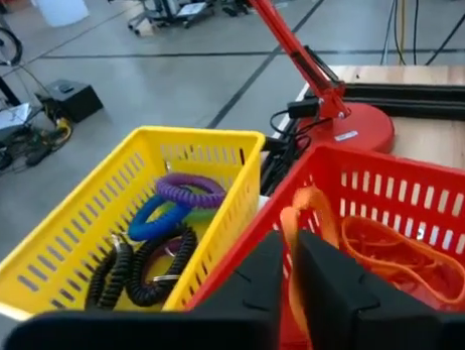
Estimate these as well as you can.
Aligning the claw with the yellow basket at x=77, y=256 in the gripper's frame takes 12.9 centimeters to the left and 5.9 centimeters down.
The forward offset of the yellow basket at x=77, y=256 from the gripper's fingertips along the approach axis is 8.4 centimeters.
